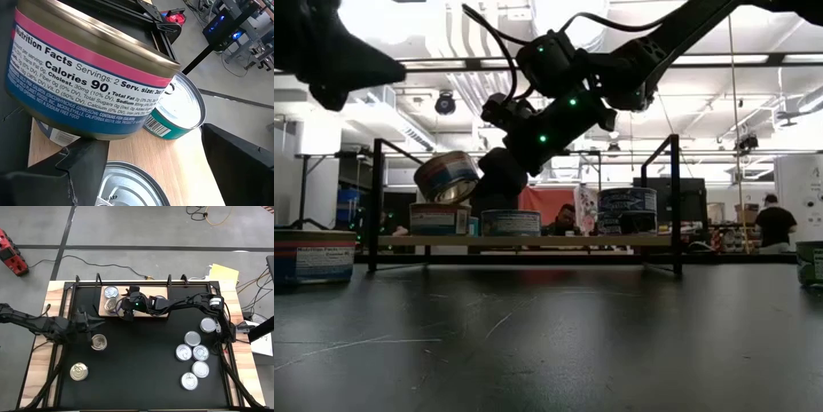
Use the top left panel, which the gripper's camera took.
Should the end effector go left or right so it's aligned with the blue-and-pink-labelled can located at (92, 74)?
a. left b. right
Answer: a. left
